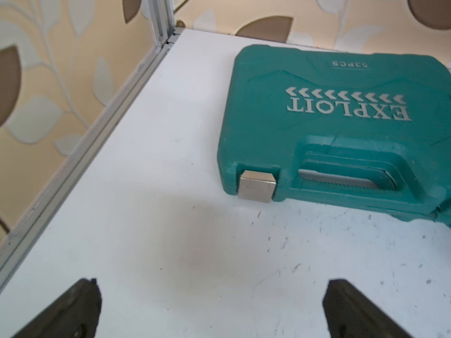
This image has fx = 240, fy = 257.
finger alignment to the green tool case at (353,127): Right 13.4 cm, up 0.8 cm.
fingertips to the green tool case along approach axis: 15.2 cm.
